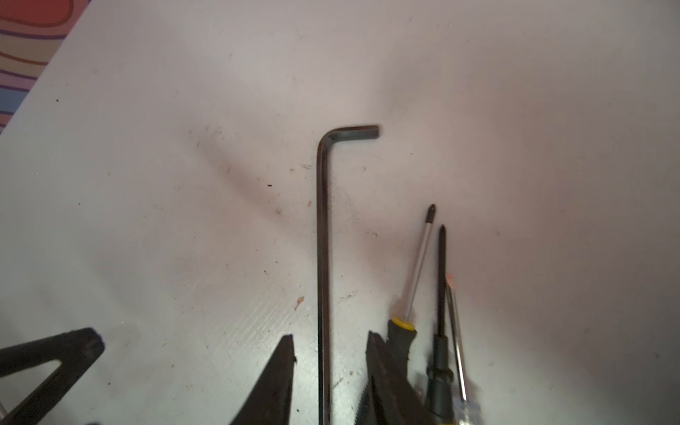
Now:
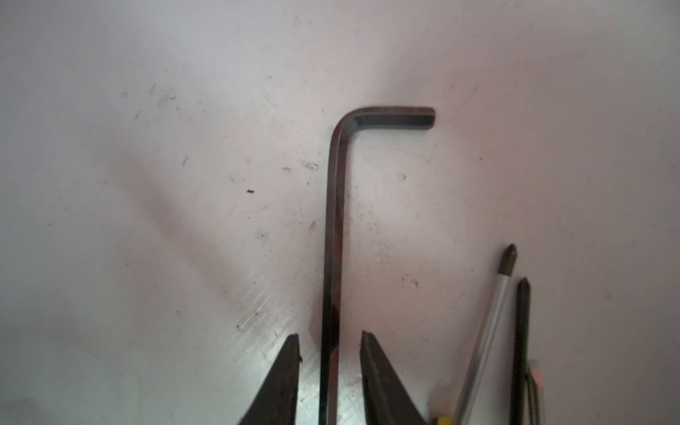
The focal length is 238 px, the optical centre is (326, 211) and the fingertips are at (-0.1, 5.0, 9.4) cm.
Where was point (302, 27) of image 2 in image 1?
[299, 82]
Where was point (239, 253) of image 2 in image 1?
[264, 224]
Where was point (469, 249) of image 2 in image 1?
[408, 210]
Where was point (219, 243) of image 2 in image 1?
[251, 219]
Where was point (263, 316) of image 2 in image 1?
[281, 263]
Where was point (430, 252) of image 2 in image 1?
[384, 214]
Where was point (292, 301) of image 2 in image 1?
[298, 251]
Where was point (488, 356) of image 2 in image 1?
[423, 276]
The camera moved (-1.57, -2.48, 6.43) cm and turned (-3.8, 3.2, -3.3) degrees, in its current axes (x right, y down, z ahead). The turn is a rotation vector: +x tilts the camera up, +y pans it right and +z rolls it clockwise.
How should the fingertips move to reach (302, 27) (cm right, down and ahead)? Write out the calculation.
Match in image 1: (299, 82)
Lens distortion: small, but non-square pixels can throw off triangulation
Depth by eye ≈ 11.7 cm
Right of the camera ≈ -1.2 cm
Down from the camera ≈ -8.5 cm
From the fingertips = (right, down, depth) − fingertips = (-1.2, -8.5, 11.7) − (-0.1, 5.0, 9.4) = (-1.1, -13.5, 2.3) cm
If I closed now, would that point be between the fingertips? no
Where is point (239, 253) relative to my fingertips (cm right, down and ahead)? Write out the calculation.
Match in image 1: (264, 224)
Lens distortion: small
Without the rotation = (264, 224) rotated by (3.8, -3.2, 3.3) degrees = (249, 204)
Disparity in y = 204 − 253 = -49 px
Pixels from centre = 204 − 211 = -7 px
Depth = (focal length × move down − pixels from centre × move ahead) / disparity = (238 × (-2.48) − (-7) × 6.43) / (-49) = (-590.24 − (-45.01)) / (-49) = -545.23 / (-49) = 11.1 cm
Right of the camera ≈ -4.0 cm
Down from the camera ≈ 1.8 cm
From the fingertips = (right, down, depth) − fingertips = (-4.0, 1.8, 11.1) − (-0.1, 5.0, 9.4) = (-3.9, -3.2, 1.7) cm
If I closed now, would that point be between the fingertips? no
